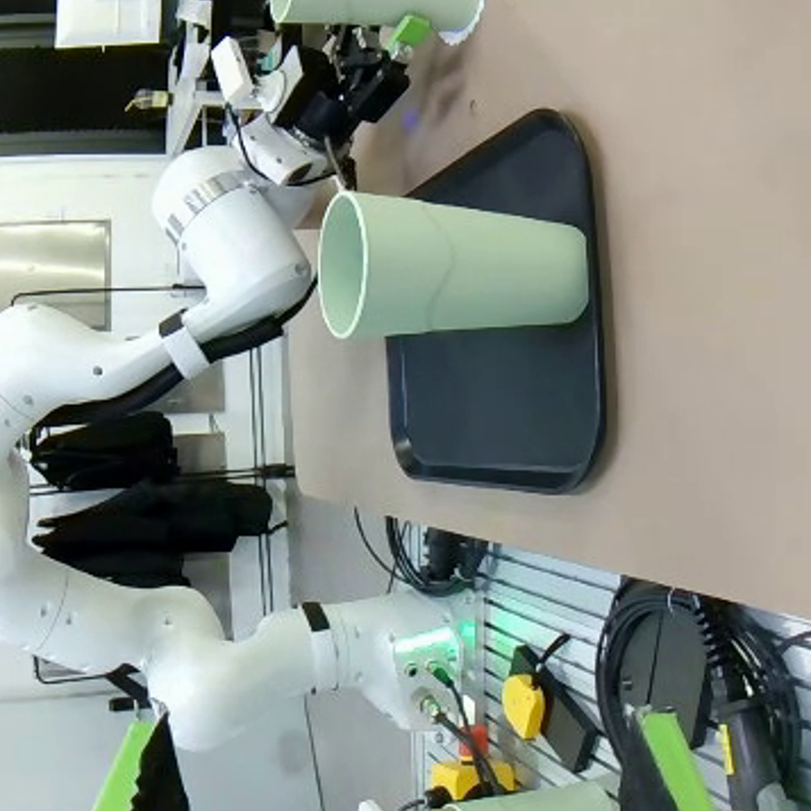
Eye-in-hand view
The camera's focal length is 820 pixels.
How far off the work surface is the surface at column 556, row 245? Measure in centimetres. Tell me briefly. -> It's 2.7 centimeters up.
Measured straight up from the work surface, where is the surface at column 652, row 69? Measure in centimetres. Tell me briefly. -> Its height is 0.0 centimeters.
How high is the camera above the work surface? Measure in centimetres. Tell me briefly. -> It's 31.5 centimeters up.
